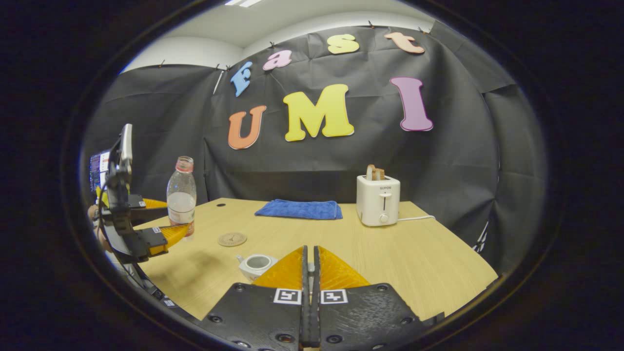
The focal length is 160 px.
<question>Which of these two is further from the camera: the wooden table near [390, 253], the folded blue cloth near [300, 208]? Reply in plain English.</question>
<answer>The folded blue cloth is the farther one.</answer>
<question>closest to cam between the teapot near [258, 264] and the round coaster near [232, 239]? Reply in plain English.</question>
<answer>Pretty sure it's the teapot.</answer>
<question>Range to pixel [316, 215] (inches)? A rough figure will do. Reply in plain English.</question>
<answer>That's 23 in.</answer>
<question>Along the viewing direction, how far away is pixel [210, 270] (inches)? A rough figure will do. Reply in plain English.</question>
<answer>9 in or so.</answer>
<question>Depth-wise, the white toaster near [378, 200] or pixel [346, 157]: which comes first? Reply in plain English.</question>
<answer>It's the white toaster near [378, 200].</answer>
<question>What's the length of the vector from pixel [209, 159] to the wooden table near [390, 253] (inches)? A rough figure will do. Reply in plain English.</question>
<answer>Somewhere around 50 in.</answer>
<question>I'd like the distance from the camera to pixel [209, 159]. I need it in inches. A rough figure will do. Reply in plain English.</question>
<answer>I'd say 39 in.</answer>
